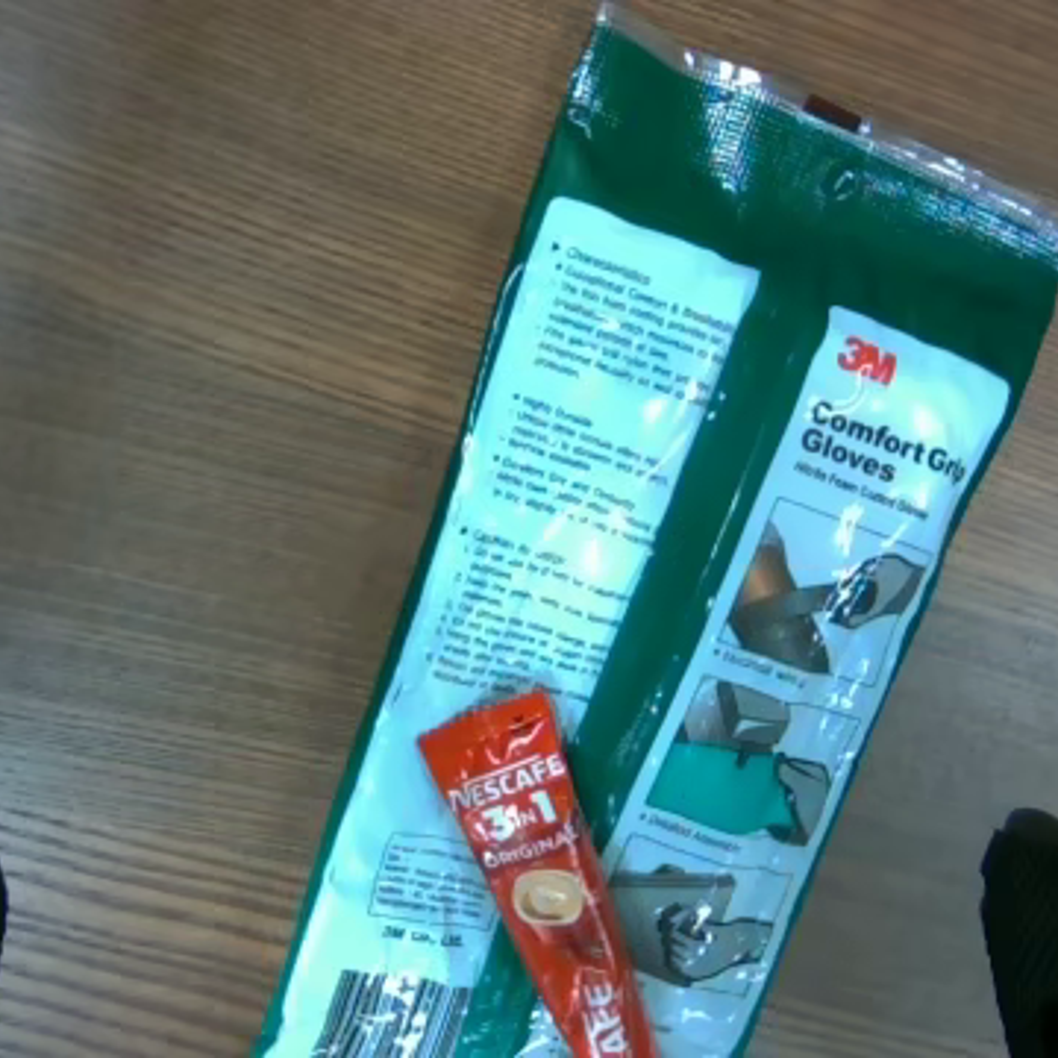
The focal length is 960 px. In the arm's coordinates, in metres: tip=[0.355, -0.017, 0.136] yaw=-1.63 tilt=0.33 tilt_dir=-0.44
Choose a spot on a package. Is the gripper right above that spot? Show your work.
Package: at (780, 289)
Spot straight below the gripper: (422, 589)
Offset right in the image ≈ 0.084 m
Offset up in the image ≈ 0.070 m
Image right, in the arm's axes = (cos(yaw), sin(yaw)) = (cos(-1.63), sin(-1.63)) = (-0.059, -0.998)
Image up, in the arm's axes = (-sin(yaw), cos(yaw)) = (0.998, -0.059)
Move = offset right · image right + offset up · image up = 0.084 · (-0.059, -0.998) + 0.070 · (0.998, -0.059) = (0.065, -0.088) m
Target = tip + move = (0.355, -0.017) + (0.065, -0.088) = (0.420, -0.105) m
Length of the move = √(0.065² + (-0.088)²) = 0.109 m
Lined up (within 0.02 m)? 0.109 ≥ 0.02, so no
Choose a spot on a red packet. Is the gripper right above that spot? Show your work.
Red packet: at (492, 750)
Spot straight below the gripper: (422, 589)
Offset right in the image ≈ 0.016 m
Offset up in the image ≈ -0.041 m
Image right, in the arm's axes = (cos(yaw), sin(yaw)) = (cos(-1.63), sin(-1.63)) = (-0.059, -0.998)
Image up, in the arm's axes = (-sin(yaw), cos(yaw)) = (0.998, -0.059)
Move = offset right · image right + offset up · image up = 0.016 · (-0.059, -0.998) + (-0.041) · (0.998, -0.059) = (-0.042, -0.014) m
Target = tip + move = (0.355, -0.017) + (-0.042, -0.014) = (0.313, -0.031) m
Length of the move = √((-0.042)² + (-0.014)²) = 0.044 m
Lined up (within 0.02 m)? 0.044 ≥ 0.02, so no
